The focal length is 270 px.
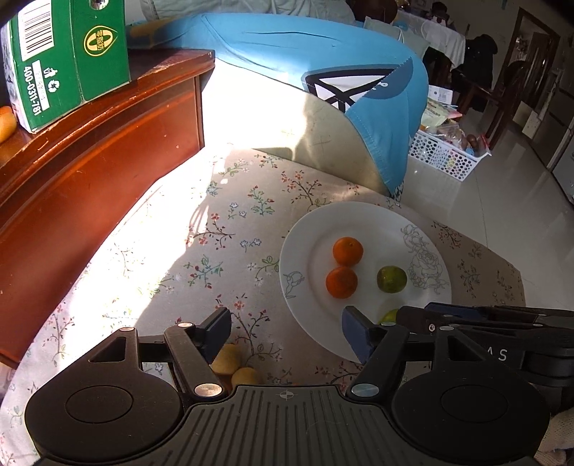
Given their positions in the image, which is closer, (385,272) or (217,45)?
(385,272)

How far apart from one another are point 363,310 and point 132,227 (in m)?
0.29

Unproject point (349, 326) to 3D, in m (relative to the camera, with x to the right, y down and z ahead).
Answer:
(0.032, 0.040, 0.131)

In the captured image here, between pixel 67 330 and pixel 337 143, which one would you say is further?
pixel 337 143

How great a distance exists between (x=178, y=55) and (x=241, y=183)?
21.4 centimetres

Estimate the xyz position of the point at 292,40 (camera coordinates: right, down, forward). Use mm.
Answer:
(6, -255, 256)

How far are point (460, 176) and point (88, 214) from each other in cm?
136.2

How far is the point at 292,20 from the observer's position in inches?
9.55

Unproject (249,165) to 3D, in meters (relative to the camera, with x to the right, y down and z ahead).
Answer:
(-0.055, -0.120, 0.377)

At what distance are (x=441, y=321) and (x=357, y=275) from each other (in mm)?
139

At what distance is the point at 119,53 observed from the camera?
16.2 cm

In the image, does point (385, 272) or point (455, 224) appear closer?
point (385, 272)

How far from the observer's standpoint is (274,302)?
0.26 meters

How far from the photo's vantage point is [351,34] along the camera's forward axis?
23.2cm

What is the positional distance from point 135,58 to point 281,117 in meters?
0.26

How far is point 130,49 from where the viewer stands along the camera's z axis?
0.32 meters

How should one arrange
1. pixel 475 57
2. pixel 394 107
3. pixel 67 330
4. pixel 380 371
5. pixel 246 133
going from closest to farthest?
1. pixel 380 371
2. pixel 67 330
3. pixel 394 107
4. pixel 246 133
5. pixel 475 57

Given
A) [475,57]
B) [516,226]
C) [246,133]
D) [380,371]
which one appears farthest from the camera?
[475,57]

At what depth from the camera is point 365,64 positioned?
0.816 feet

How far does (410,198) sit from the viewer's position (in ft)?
3.12

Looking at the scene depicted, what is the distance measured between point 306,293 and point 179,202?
20.0 cm

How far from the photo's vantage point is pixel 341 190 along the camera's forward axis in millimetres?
358

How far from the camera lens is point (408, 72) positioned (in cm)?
23.7
